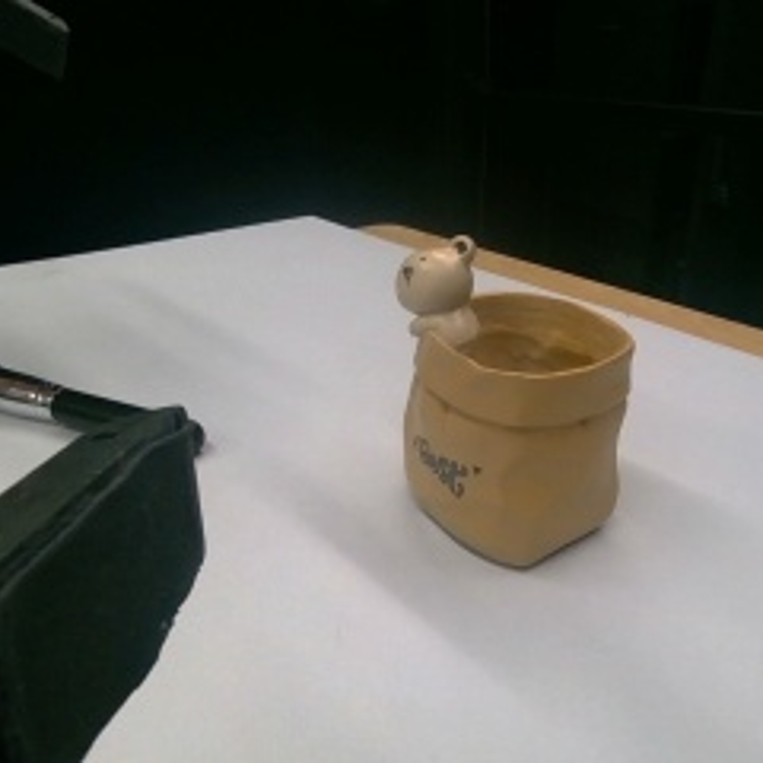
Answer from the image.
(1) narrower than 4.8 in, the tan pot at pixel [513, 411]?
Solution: yes
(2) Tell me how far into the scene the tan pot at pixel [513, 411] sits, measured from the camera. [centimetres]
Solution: 21.6 cm
